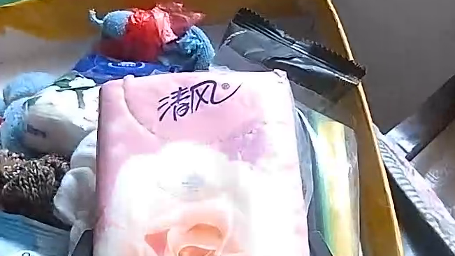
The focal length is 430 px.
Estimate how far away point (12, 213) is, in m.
0.136
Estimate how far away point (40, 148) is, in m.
0.167
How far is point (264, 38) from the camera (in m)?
0.183
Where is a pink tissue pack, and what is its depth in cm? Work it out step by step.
Location: (202, 237)
Opposite edges: (98, 215), (305, 215)
Apparent size = 305 − 98 = 207 px
True size ≈ 5.0 cm
Depth = focal length × true size / apparent size = 430 × 5.0 / 207 = 10.4 cm
